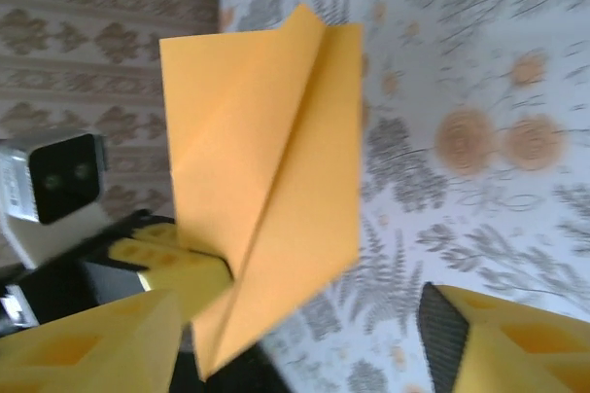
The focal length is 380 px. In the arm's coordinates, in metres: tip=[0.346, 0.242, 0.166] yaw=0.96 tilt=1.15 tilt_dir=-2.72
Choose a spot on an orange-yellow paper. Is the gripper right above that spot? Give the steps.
Orange-yellow paper: at (262, 105)
Going straight down, the gripper lands: right of the picture
Gap right in the picture ≈ -0.062 m
Gap up in the picture ≈ 0.062 m
Picture right, in the arm's axes = (cos(yaw), sin(yaw)) = (cos(0.96), sin(0.96)) = (0.574, 0.819)
Picture up, in the arm's axes = (-sin(yaw), cos(yaw)) = (-0.819, 0.574)
Move = gap right * picture right + gap up * picture up = -0.062 * (0.574, 0.819) + 0.062 * (-0.819, 0.574) = (-0.086, -0.015) m
Goal = tip + move = (0.346, 0.242) + (-0.086, -0.015) = (0.260, 0.227) m
Length of the move = sqrt((-0.086)^2 + (-0.015)^2) = 0.087 m
Lined up (within 0.02 m)? 0.087 >= 0.02, so no
